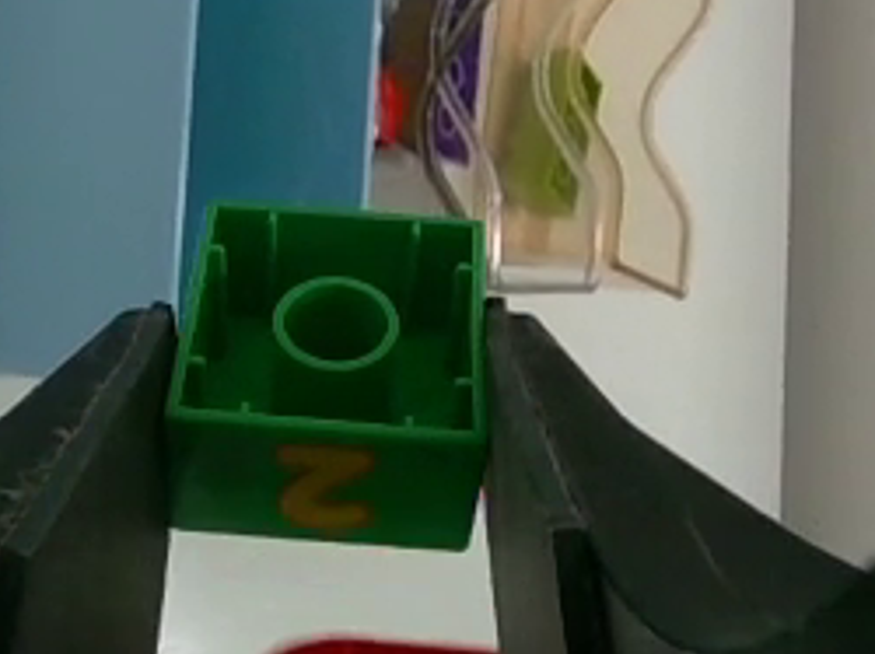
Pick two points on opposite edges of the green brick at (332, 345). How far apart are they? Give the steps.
Physical size ≈ 3.5 cm
Edge pixels: (319, 540), (342, 215)
Apparent size = √((342 - 319)² + (540 - 215)²) = 326 px
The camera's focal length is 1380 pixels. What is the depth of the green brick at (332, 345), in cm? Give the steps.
Depth = focal length × physical size / apparent size = 1380 × 3.5 / 326 = 14.8 cm
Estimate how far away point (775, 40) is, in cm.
88.4
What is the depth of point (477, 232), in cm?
15.3
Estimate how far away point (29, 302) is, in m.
0.318
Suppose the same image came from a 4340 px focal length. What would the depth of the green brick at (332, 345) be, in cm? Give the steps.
Depth = focal length × physical size / apparent size = 4340 × 3.5 / 326 = 46.6 cm
